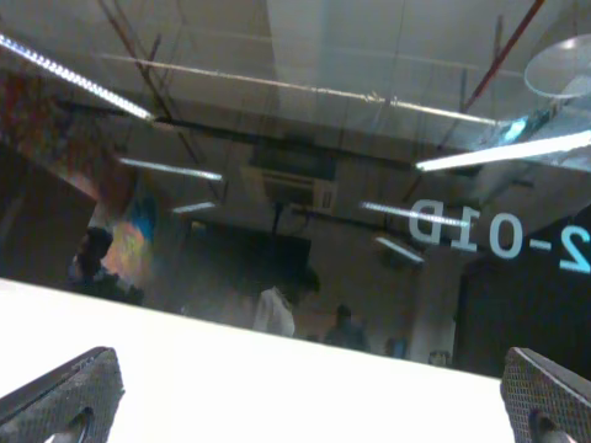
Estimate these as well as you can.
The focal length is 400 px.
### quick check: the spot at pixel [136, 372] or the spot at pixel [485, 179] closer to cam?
spot at pixel [136, 372]

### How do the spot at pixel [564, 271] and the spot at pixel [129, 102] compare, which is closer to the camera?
spot at pixel [564, 271]

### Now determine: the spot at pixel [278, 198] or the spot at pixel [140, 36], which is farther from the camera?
spot at pixel [140, 36]

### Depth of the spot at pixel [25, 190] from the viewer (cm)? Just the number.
75.9

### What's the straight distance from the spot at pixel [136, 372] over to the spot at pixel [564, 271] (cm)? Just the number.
76.2

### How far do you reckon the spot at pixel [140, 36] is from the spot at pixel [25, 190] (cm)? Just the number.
42.1

